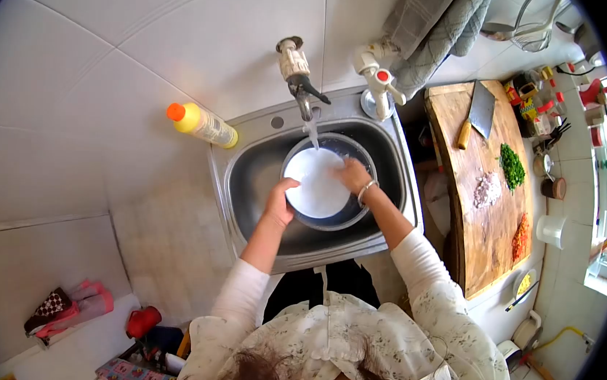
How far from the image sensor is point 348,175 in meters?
0.443

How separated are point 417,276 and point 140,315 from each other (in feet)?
6.080

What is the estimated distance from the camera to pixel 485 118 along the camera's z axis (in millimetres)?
513

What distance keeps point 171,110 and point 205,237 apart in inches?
50.71

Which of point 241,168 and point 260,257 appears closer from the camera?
point 260,257

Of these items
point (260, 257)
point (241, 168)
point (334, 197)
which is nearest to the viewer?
point (260, 257)

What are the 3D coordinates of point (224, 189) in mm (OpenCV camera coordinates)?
(-195, -3, 535)

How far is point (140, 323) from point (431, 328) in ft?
6.079

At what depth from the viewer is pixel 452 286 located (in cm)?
27.1

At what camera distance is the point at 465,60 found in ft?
1.663

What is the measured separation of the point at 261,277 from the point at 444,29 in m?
0.483

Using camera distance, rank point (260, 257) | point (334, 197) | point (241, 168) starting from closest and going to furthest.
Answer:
1. point (260, 257)
2. point (334, 197)
3. point (241, 168)

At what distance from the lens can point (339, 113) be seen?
20.29 inches

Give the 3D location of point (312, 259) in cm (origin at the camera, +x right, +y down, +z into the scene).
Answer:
(2.4, 16.8, 52.6)

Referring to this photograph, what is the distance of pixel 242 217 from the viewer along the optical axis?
1.932 ft

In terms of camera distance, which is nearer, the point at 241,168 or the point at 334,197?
the point at 334,197

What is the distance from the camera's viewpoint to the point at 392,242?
38.9 centimetres

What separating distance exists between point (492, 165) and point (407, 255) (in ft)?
1.631

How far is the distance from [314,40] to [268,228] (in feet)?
1.153

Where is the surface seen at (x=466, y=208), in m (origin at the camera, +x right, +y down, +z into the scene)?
(0.480, 0.052, 0.532)

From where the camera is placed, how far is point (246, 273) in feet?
1.224

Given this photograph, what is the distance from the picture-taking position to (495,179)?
49.9 centimetres
